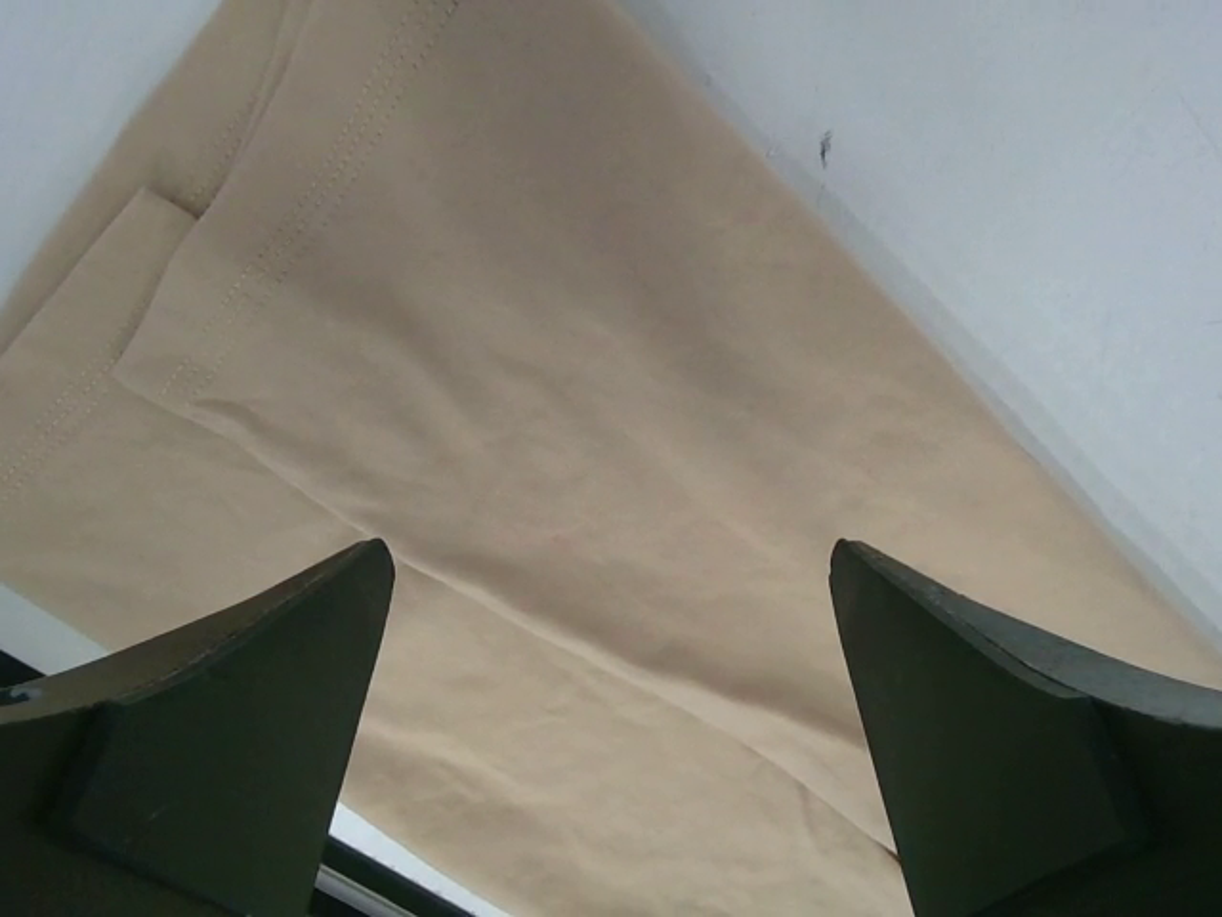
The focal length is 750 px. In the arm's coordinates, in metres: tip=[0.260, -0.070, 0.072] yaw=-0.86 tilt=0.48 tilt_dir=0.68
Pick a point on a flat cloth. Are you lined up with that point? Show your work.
Flat cloth: pixel (573, 480)
Where the gripper would land: (596, 440)
Gap right in the image ≈ -0.006 m
Gap up in the image ≈ -0.012 m
Image right, in the arm's axes = (cos(yaw), sin(yaw)) = (cos(-0.86), sin(-0.86)) = (0.652, -0.758)
Image up, in the arm's axes = (-sin(yaw), cos(yaw)) = (0.758, 0.652)
Move = gap right × image right + gap up × image up = -0.006 × (0.652, -0.758) + (-0.012) × (0.758, 0.652) = (-0.013, -0.003) m
Target = tip + move = (0.260, -0.070) + (-0.013, -0.003) = (0.247, -0.073) m
Distance to move = √((-0.013)² + (-0.003)²) = 0.013 m
Lined up (within 0.02 m)? 0.013 < 0.02, so yes
